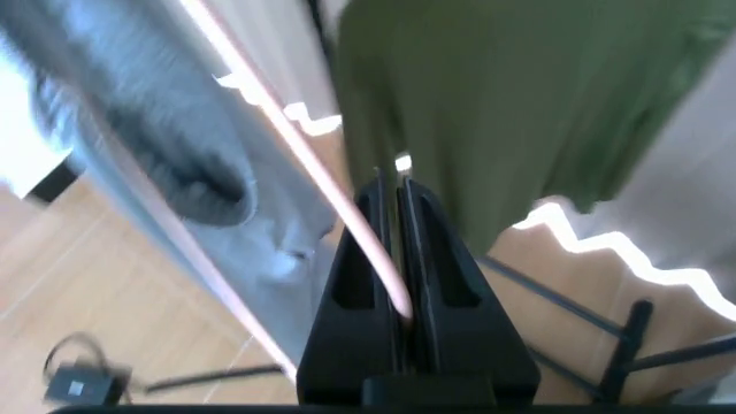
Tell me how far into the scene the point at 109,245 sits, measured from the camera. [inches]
It's roughly 52.6 inches from the lens.
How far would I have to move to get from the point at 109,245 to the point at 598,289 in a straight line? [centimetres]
Roughly 157.4 centimetres in a straight line.
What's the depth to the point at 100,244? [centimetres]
I'd say 134.5 centimetres.
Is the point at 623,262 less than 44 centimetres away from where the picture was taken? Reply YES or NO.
NO
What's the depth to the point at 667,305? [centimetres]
Around 93.0 centimetres.
